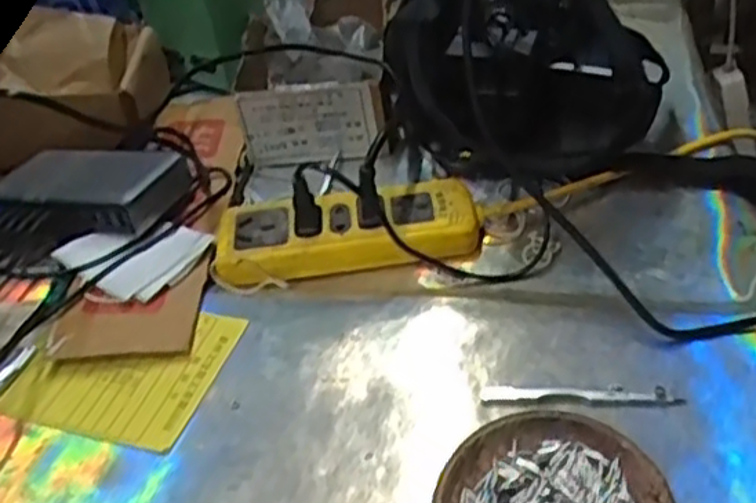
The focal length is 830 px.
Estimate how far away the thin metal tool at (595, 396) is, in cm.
46.2
